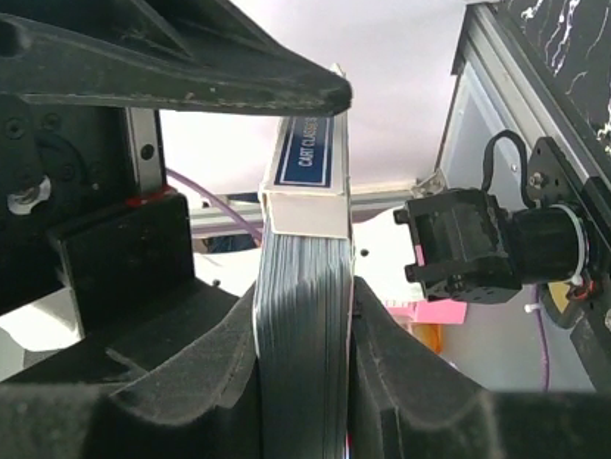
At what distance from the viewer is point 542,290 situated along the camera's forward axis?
54.6 cm

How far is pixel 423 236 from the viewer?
0.43 m

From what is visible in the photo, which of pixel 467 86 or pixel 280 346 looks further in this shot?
pixel 467 86

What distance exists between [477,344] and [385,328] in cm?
67.7

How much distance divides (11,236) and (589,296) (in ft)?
1.40

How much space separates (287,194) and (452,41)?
2.050ft

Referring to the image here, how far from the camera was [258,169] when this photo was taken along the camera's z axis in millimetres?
816

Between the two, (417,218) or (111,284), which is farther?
(417,218)

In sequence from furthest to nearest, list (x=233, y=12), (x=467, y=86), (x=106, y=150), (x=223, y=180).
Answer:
(x=223, y=180) → (x=467, y=86) → (x=106, y=150) → (x=233, y=12)

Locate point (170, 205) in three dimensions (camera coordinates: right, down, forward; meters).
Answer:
(-0.050, -0.009, 0.215)

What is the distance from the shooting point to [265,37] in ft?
0.52

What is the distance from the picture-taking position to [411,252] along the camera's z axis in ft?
1.41

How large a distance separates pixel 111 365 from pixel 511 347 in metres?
0.54

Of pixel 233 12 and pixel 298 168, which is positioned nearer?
pixel 298 168

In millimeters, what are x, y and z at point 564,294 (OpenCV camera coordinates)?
(225, 57, 498)

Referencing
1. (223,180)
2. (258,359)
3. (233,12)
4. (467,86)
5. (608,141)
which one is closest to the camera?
(258,359)

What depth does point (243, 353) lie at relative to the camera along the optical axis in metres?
0.09

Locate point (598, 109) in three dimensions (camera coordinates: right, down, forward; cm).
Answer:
(22.4, -9.2, 43.2)

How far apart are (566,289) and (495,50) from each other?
10.56 inches

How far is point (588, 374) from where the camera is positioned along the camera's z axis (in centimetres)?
48.4

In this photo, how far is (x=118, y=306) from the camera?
0.21 m

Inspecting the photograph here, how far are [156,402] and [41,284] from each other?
0.14 meters

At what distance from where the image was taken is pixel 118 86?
133 millimetres
